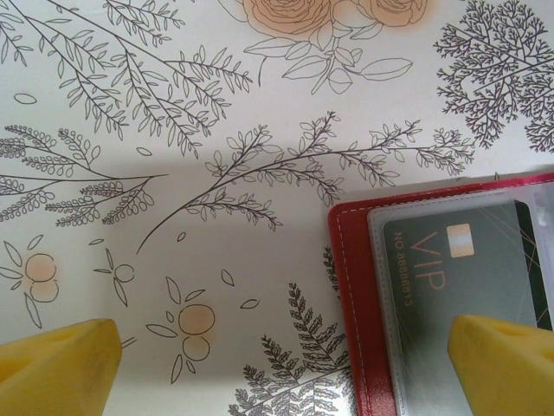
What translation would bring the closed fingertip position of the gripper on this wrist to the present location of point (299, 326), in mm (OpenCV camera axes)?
(5, 8, 27)

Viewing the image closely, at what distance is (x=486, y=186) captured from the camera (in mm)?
122

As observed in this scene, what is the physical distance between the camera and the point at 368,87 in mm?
128

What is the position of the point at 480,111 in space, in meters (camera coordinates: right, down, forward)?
(0.078, -0.038, 0.130)

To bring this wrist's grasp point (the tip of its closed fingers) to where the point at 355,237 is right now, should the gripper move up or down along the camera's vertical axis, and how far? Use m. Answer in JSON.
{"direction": "up", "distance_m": 0.024}

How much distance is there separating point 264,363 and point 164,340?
0.04 meters

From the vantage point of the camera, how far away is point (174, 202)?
0.400 ft

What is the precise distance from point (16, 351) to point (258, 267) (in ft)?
0.23

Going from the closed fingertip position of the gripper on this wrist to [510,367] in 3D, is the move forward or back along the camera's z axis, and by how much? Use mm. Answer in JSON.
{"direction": "back", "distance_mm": 22}

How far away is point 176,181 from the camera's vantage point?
0.12 metres

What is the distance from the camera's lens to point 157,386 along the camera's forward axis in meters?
0.12

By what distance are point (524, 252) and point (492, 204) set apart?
0.02 metres

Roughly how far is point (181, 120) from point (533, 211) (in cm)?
13.3

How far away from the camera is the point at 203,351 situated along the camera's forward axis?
119 millimetres

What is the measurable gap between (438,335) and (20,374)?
11.7 cm

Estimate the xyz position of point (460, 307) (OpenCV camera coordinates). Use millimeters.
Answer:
(62, 34, 116)

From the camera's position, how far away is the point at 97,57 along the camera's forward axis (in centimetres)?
12.4

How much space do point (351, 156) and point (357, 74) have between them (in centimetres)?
3.2

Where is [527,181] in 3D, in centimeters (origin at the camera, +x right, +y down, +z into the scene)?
(9.3, -1.0, 12.5)

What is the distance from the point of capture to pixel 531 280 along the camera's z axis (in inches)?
4.66

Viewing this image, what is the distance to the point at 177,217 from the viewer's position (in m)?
0.12

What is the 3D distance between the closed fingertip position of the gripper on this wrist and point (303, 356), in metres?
0.03
